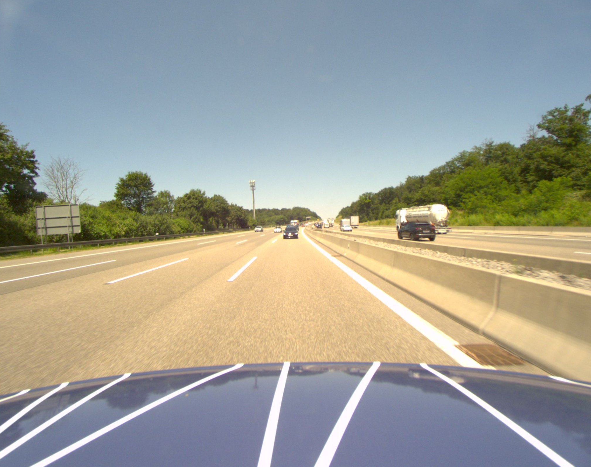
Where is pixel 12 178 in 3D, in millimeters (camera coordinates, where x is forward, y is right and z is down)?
(23298, -25758, -4975)

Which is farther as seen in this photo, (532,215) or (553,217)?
(532,215)

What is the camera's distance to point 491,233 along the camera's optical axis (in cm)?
3259

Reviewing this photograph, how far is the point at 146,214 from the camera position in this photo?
142ft

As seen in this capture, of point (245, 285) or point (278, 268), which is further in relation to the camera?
point (278, 268)

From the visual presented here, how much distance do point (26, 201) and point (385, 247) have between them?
32115 mm

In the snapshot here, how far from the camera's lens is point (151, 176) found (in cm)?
4412

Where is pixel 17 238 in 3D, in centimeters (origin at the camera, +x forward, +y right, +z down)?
(2141, -2322, 39)

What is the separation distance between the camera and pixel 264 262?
12228mm

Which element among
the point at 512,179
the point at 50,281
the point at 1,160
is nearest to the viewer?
the point at 50,281

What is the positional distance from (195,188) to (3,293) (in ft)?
216

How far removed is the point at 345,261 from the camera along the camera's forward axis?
11809 millimetres

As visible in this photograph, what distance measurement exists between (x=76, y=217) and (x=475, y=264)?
2707 centimetres

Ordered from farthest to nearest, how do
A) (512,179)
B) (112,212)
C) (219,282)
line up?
1. (512,179)
2. (112,212)
3. (219,282)

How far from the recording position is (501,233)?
3077 centimetres

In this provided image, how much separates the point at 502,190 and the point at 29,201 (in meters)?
76.5

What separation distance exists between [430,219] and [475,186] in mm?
34205

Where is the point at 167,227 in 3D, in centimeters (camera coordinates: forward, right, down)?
(4515, -2224, -109)

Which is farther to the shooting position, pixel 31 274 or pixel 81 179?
pixel 81 179

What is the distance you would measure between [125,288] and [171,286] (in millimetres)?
1244

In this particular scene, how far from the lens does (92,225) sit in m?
29.3

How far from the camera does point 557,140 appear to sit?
70.2 metres

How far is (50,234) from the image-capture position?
21478 millimetres
